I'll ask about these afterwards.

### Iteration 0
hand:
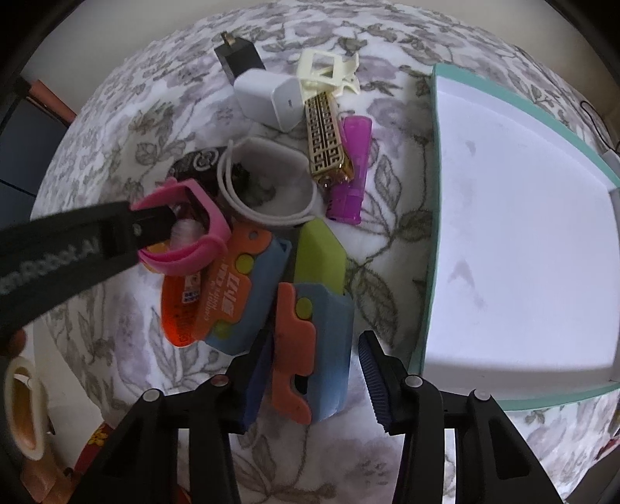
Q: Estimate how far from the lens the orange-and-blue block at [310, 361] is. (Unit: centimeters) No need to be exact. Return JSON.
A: {"answer_cm": 10}

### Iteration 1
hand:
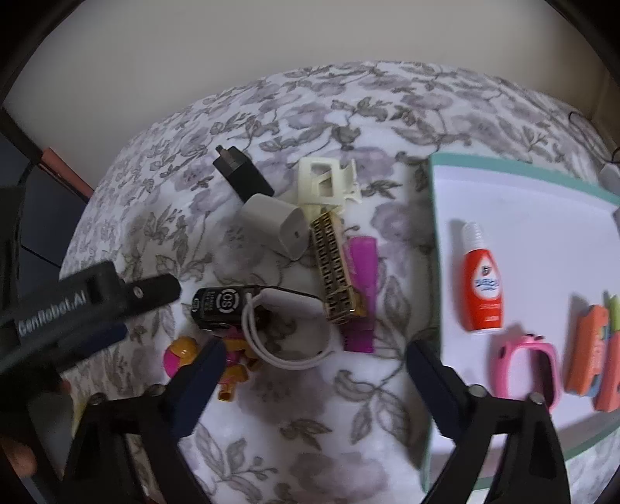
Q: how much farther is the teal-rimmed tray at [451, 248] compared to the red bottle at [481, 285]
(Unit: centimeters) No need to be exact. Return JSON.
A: {"answer_cm": 3}
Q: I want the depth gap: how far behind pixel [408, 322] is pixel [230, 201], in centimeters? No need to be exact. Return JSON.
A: {"answer_cm": 8}

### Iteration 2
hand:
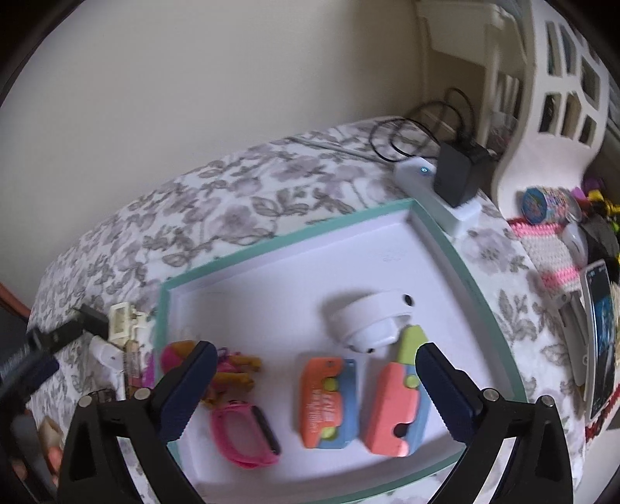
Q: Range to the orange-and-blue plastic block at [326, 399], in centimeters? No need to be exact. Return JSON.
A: {"answer_cm": 15}
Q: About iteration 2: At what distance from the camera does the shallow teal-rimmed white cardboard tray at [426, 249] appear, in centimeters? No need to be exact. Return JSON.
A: {"answer_cm": 23}
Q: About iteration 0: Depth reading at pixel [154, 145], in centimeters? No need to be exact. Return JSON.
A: {"answer_cm": 17}
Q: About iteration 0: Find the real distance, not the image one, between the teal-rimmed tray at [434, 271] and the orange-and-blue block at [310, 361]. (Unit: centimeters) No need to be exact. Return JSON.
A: {"answer_cm": 7}
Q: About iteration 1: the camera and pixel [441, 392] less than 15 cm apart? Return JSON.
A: {"answer": true}
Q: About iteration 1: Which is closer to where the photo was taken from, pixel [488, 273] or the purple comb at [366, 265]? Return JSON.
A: {"answer": "pixel [488, 273]"}
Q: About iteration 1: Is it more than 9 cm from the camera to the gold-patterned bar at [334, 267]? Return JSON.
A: {"answer": true}
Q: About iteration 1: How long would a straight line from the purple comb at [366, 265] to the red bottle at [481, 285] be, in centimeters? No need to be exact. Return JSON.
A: {"answer_cm": 8}
